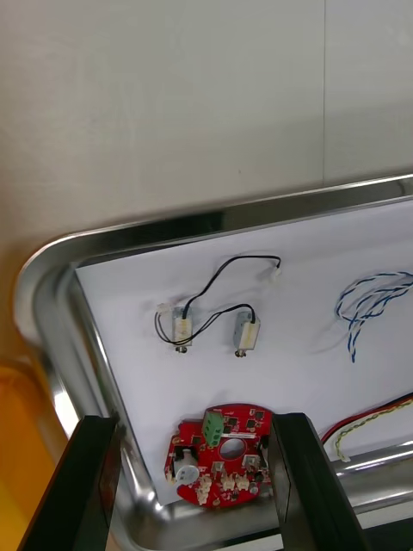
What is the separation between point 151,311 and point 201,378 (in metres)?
0.061

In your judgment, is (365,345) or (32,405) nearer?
(32,405)

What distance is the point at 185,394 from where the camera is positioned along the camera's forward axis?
222 millimetres

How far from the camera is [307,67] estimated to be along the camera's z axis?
0.156 meters

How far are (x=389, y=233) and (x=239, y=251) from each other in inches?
3.51

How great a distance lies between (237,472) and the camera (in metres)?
0.247

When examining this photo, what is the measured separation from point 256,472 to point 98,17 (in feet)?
0.956

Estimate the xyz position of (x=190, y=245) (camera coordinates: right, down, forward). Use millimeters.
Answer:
(-4, -11, 181)

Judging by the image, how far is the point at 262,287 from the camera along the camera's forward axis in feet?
0.649

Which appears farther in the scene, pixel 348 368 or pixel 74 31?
pixel 348 368

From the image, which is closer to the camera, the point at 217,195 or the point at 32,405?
the point at 217,195

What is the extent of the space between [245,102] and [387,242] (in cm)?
11.5

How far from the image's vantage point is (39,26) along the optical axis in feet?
0.450

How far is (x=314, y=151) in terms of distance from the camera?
172mm

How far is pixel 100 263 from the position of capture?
0.577ft

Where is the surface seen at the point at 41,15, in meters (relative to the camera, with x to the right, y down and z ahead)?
(-0.064, -0.102, 0.136)

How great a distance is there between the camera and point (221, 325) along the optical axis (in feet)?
0.670

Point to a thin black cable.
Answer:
(246, 256)
